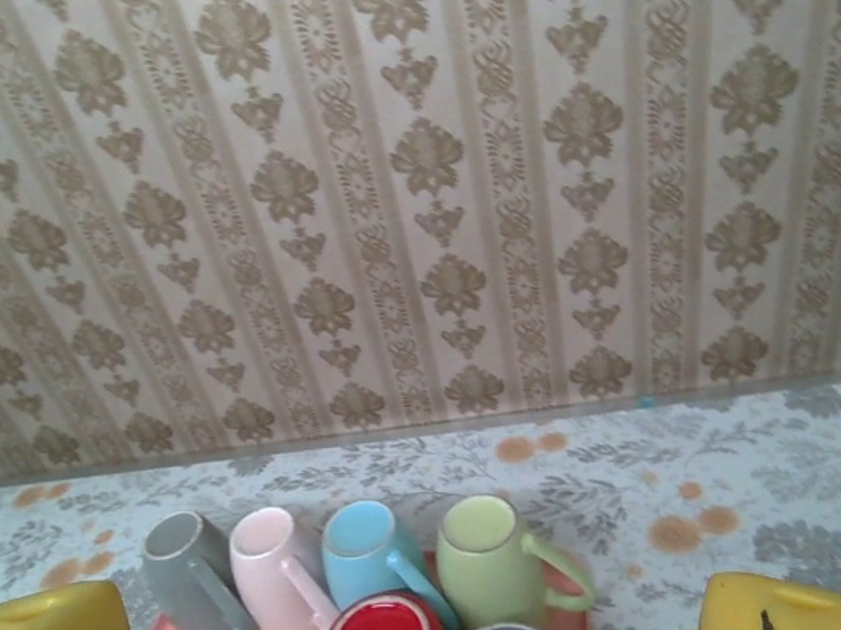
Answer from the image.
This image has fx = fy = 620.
Which way should the camera pan to push the pink mug at <276, 553> further from the centre of the view, right or left?
Options: right | left

right

Taking x to grow rightward, would the offset dx = x_object - x_centre for the pink mug at <276, 553> be positive or negative?
Options: negative | positive

negative

